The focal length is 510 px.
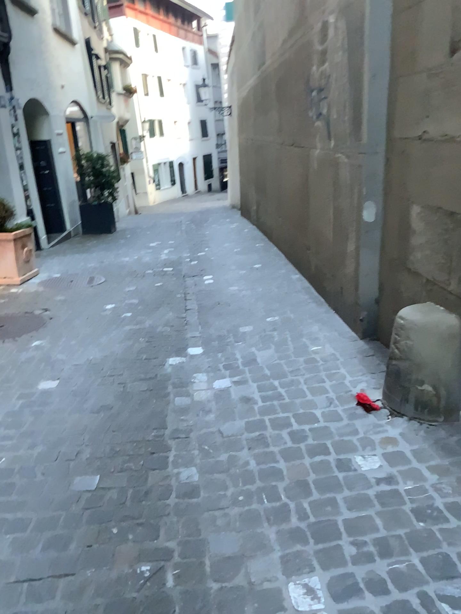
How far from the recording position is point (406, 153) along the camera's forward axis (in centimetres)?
266

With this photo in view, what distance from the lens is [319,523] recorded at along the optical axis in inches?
67.4

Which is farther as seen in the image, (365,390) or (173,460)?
(365,390)

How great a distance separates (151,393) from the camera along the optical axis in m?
2.74

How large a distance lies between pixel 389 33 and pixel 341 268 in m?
1.46

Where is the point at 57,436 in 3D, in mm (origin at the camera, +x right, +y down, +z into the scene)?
(-784, 623, 2330)

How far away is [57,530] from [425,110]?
7.72 ft

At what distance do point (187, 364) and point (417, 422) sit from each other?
1.38 meters

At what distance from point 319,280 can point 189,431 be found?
2383mm

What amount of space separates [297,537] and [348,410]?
33.6 inches

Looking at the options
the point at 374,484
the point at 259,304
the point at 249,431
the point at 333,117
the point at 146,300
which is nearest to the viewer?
the point at 374,484

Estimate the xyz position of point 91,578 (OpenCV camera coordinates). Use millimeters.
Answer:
(-417, 839, 1541)

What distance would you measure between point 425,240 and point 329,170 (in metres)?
1.52

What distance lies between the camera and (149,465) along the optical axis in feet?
6.88

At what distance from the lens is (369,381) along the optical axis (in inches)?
105

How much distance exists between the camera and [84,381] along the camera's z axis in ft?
9.53

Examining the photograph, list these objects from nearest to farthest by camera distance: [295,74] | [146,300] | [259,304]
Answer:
[259,304] < [146,300] < [295,74]

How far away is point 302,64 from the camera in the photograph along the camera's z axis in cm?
464

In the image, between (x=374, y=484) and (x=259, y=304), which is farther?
(x=259, y=304)

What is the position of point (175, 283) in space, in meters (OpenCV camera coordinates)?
(-0.52, -0.17, 4.95)

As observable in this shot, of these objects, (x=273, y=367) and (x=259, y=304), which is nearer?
(x=273, y=367)

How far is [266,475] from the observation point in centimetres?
199

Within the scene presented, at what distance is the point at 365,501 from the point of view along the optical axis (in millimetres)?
1791
